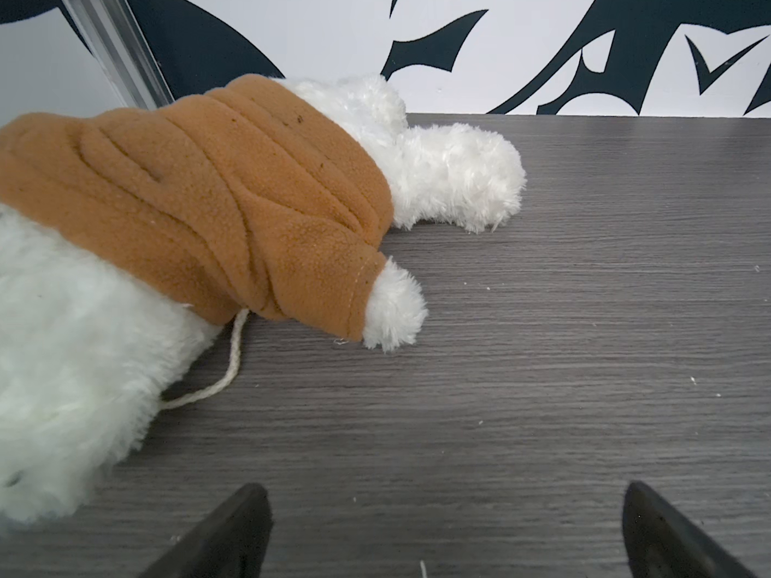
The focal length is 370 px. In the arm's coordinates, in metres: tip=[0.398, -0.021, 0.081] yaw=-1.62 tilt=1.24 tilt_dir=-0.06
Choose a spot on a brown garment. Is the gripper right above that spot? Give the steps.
Brown garment: pixel (224, 192)
Spot straight below the gripper: (432, 564)
Error right in the picture ≈ -0.088 m
Error up in the picture ≈ 0.107 m
Picture right, in the arm's axes = (cos(yaw), sin(yaw)) = (cos(-1.62), sin(-1.62)) = (-0.049, -0.999)
Picture up, in the arm's axes = (-sin(yaw), cos(yaw)) = (0.999, -0.049)
Move = error right * picture right + error up * picture up = -0.088 * (-0.049, -0.999) + 0.107 * (0.999, -0.049) = (0.111, 0.083) m
Goal = tip + move = (0.398, -0.021) + (0.111, 0.083) = (0.509, 0.062) m
Length of the move = sqrt(0.111^2 + 0.083^2) = 0.139 m
Lined up (within 0.02 m)? 0.139 >= 0.02, so no
